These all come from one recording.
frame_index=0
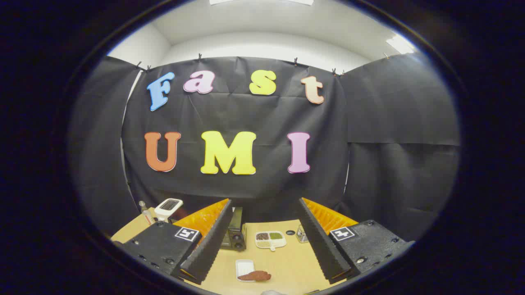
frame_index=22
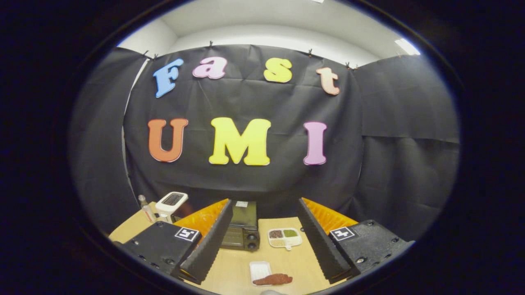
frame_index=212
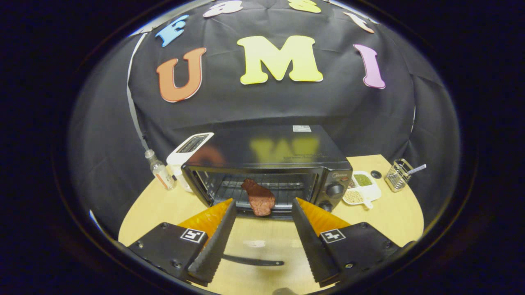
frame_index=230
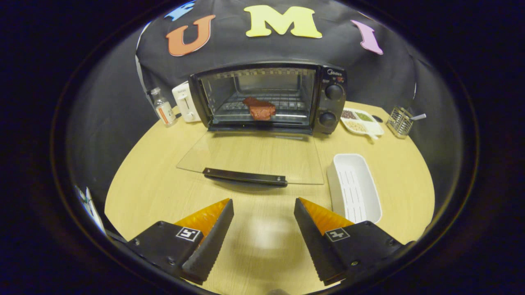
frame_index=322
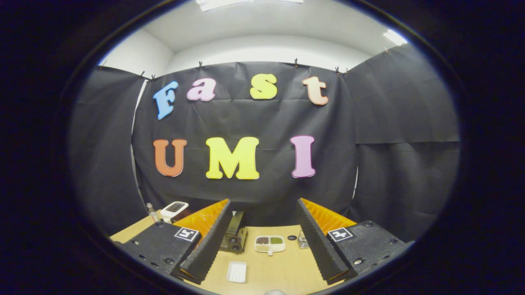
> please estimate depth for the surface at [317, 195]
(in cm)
82.3 cm.
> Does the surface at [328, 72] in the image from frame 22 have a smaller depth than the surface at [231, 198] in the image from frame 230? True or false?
False.
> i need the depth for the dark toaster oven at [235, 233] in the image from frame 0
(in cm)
39.6 cm.
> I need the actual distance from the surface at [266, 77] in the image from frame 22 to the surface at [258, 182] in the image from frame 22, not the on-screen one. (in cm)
76.2 cm.
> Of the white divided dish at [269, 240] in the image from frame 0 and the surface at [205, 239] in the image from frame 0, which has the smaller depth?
The surface at [205, 239] in the image from frame 0.
